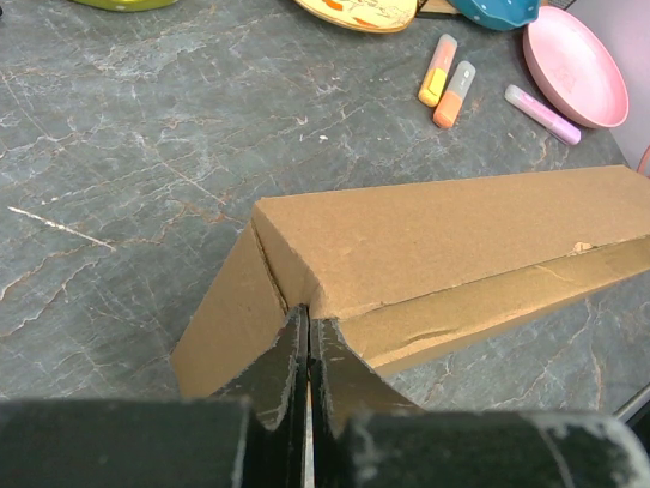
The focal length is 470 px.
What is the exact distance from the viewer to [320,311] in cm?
13.5

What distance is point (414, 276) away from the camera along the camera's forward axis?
0.154 meters

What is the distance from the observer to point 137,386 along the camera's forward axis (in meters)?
0.286

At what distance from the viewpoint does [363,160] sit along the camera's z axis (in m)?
0.445

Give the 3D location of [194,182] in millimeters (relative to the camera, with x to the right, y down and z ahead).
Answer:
(-99, -46, 355)

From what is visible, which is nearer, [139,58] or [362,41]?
[139,58]

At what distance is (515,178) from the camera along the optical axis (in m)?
0.238

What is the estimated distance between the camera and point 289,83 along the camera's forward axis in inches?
17.18

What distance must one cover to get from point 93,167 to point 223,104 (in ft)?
0.395

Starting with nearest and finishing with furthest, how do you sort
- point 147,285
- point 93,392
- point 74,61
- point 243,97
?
point 93,392 → point 147,285 → point 74,61 → point 243,97

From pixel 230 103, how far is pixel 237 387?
350mm

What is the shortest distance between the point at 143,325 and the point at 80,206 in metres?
0.090

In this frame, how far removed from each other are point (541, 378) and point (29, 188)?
459 mm

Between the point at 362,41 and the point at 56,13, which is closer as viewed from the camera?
the point at 56,13

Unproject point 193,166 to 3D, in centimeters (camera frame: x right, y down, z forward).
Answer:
(-10.1, -6.0, 36.0)

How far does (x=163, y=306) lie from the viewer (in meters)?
0.311

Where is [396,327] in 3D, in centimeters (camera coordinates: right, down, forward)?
(2.5, 3.0, 16.5)

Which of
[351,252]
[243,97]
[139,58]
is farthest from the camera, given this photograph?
[243,97]

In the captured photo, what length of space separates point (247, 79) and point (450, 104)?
22.3 centimetres

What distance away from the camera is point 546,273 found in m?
0.213

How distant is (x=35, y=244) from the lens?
0.289 meters

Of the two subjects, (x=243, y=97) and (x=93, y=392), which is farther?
(x=243, y=97)

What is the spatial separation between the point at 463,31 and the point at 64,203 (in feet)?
1.704
